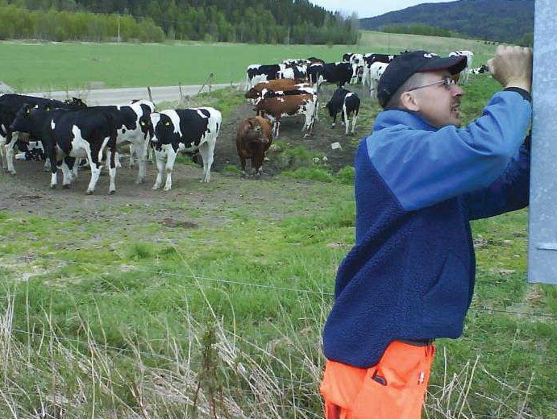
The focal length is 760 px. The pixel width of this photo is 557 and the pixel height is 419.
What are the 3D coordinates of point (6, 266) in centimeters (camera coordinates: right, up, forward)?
(-285, -60, 789)

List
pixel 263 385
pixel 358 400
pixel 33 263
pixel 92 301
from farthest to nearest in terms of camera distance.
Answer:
pixel 33 263 → pixel 92 301 → pixel 263 385 → pixel 358 400

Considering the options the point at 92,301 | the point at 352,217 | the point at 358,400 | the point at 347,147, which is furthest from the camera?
the point at 347,147

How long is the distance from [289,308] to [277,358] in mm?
1622

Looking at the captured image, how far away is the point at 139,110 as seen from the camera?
16839 mm

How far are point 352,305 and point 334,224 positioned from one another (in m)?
7.80

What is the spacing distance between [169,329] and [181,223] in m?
5.68

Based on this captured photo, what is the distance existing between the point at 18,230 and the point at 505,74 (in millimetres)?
8754

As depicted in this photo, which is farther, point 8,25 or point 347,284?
point 8,25

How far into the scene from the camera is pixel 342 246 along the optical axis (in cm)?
870

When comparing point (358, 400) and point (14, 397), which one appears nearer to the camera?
point (358, 400)

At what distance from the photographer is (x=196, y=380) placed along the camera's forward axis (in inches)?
167

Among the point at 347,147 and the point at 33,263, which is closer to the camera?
the point at 33,263

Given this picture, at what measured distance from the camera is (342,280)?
2874 mm

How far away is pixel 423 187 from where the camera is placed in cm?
250

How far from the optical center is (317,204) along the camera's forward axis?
13491mm

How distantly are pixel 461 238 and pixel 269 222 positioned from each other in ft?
27.9

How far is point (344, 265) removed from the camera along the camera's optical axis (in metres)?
2.83

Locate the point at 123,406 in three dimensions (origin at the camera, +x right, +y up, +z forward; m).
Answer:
(-0.84, -1.07, 4.12)

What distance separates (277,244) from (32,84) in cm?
3070

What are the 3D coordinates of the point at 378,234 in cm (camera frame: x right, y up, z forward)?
(35, -9, 267)

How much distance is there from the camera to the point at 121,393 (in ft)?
13.9

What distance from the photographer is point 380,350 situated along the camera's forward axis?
104 inches
